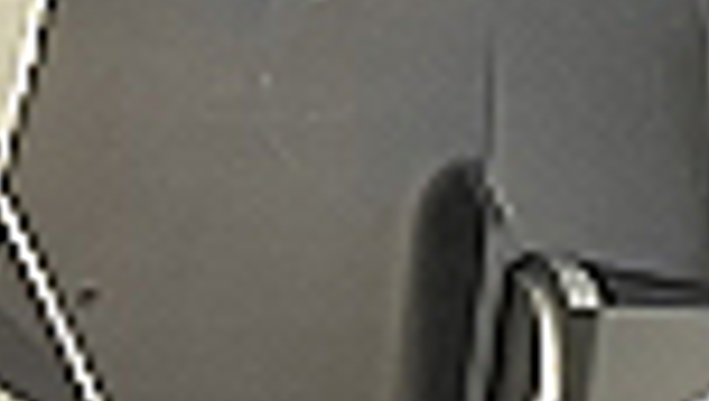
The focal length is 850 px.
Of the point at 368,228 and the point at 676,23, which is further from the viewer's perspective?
the point at 676,23

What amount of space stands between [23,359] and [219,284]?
103 mm

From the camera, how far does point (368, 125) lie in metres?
0.447

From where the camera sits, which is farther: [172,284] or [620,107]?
[620,107]

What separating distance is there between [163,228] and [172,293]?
31 mm

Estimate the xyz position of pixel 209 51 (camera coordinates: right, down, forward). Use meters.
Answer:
(-0.069, -0.073, 0.443)

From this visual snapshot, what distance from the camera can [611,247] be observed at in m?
0.498

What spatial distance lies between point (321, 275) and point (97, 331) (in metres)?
0.102

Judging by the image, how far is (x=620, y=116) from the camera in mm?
535

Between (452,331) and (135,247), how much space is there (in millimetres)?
155

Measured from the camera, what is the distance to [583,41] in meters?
0.548

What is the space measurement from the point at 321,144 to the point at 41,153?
12.6 centimetres

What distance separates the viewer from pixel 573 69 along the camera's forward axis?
537mm

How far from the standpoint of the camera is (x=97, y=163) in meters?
0.418

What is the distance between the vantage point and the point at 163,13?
442 millimetres

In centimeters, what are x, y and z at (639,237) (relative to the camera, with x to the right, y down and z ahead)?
(17.6, 2.3, 50.6)

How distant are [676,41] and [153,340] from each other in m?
0.398

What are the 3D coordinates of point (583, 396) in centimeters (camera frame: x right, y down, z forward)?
(9.5, 8.2, 33.9)

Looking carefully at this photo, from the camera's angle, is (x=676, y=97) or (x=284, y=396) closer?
(x=284, y=396)

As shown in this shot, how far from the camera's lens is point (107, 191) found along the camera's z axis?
1.362ft

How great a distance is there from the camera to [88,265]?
40.4cm
